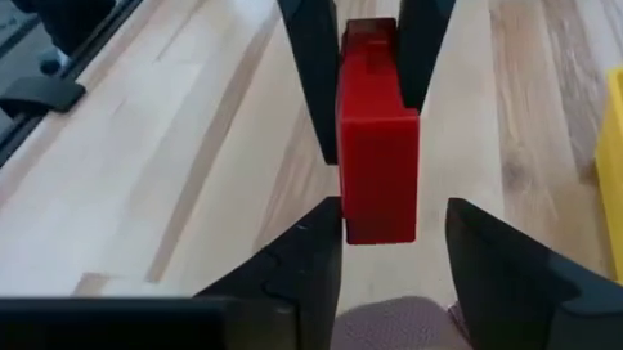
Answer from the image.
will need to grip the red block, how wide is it Approx. 16mm
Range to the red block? Approx. 81mm
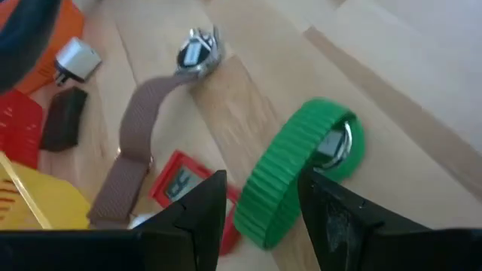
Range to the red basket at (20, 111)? Approx. 262mm
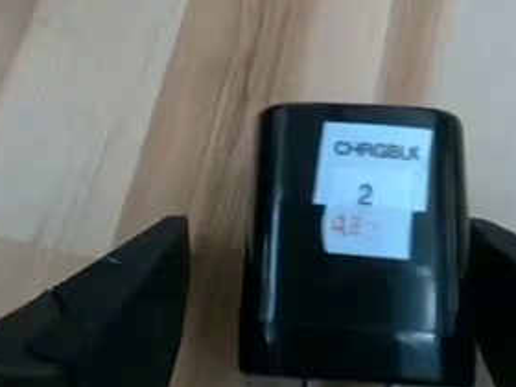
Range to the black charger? Approx. 75mm
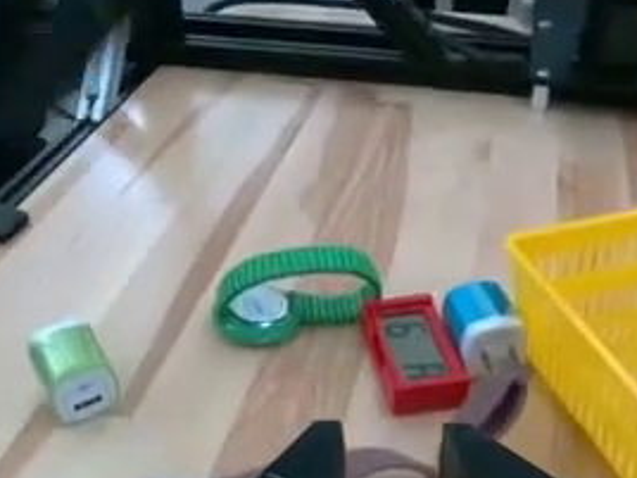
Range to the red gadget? Approx. 341mm
